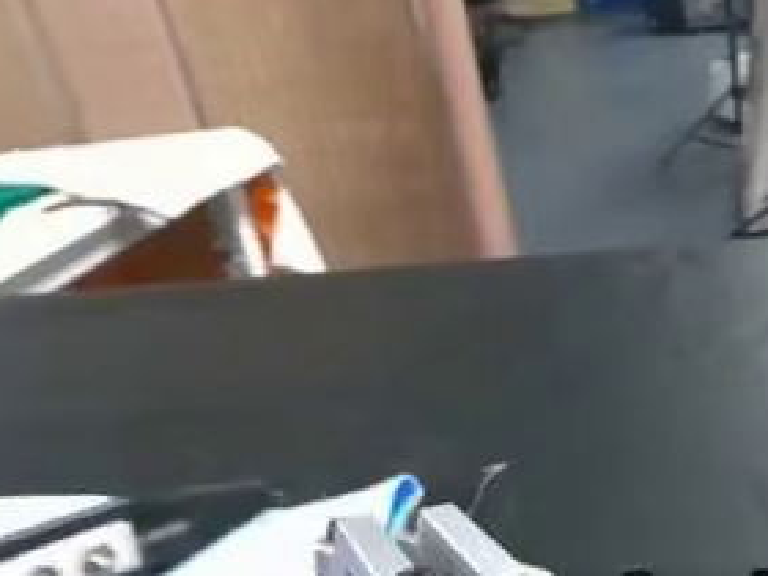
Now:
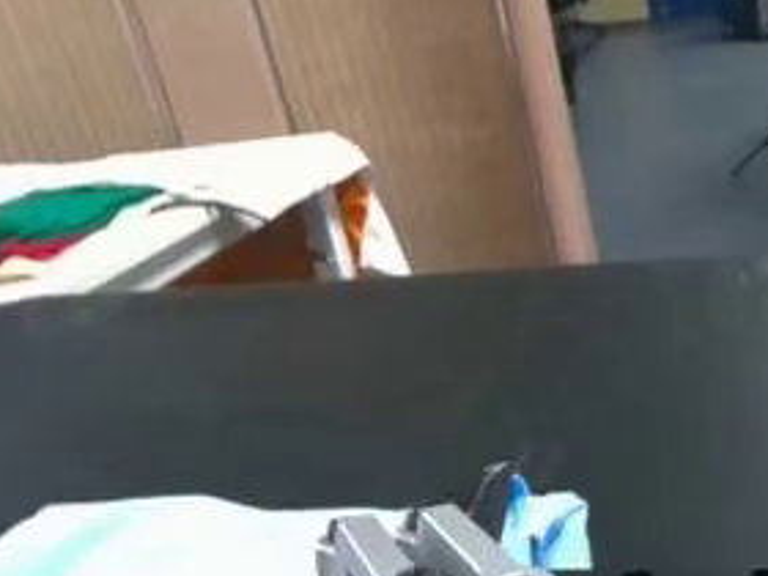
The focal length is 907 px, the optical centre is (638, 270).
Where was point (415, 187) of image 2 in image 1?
[329, 183]
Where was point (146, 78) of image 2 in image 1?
[45, 72]
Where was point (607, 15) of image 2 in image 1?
[534, 8]
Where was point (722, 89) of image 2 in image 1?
[648, 82]
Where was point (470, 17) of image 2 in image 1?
[385, 10]
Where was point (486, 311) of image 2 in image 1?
[385, 307]
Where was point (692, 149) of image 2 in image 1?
[618, 142]
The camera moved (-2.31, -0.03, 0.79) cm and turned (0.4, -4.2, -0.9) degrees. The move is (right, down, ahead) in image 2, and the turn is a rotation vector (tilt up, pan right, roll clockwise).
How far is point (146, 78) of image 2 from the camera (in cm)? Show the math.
In image 1: (45, 72)
Lens distortion: too large to triangulate
Depth ≈ 219.3 cm
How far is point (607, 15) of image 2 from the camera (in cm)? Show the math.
In image 1: (534, 8)
Lens distortion: small
Without the rotation = (534, 8) rotated by (-0.4, 4.2, 0.9) degrees = (605, 15)
Parallax in x = 605 - 607 = -2 px, too small to triangulate
Depth ≈ 669.1 cm
